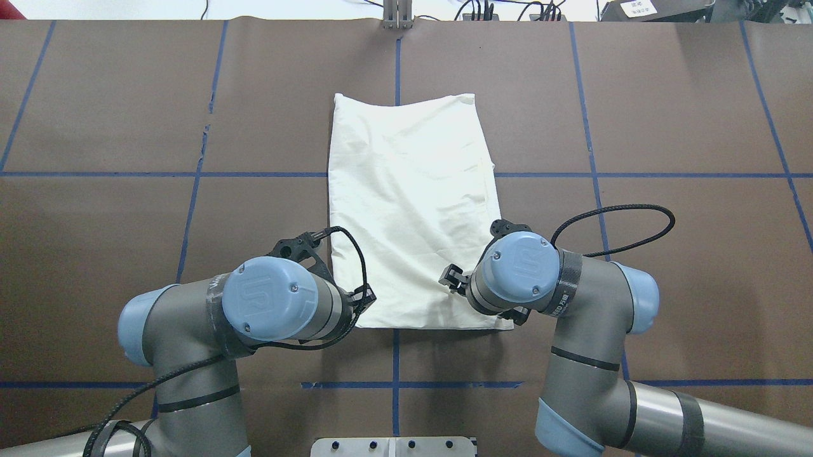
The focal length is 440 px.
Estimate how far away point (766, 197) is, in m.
0.896
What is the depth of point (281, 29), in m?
1.028
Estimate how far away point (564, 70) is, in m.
0.994
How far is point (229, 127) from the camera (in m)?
0.933
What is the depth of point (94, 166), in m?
0.896
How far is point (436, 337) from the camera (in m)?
0.788
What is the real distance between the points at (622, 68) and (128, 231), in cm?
108.9
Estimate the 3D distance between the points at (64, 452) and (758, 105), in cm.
131.4
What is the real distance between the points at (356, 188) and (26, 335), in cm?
62.8
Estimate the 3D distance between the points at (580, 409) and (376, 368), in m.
0.376
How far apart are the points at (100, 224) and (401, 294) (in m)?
0.599
